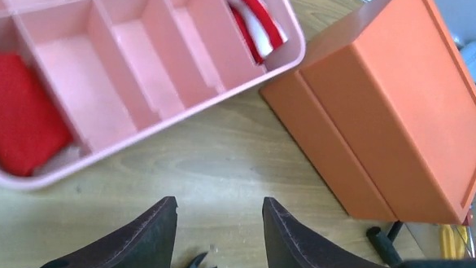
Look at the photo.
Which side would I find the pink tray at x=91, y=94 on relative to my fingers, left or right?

Left.

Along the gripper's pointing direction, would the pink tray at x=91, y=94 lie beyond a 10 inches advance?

No.

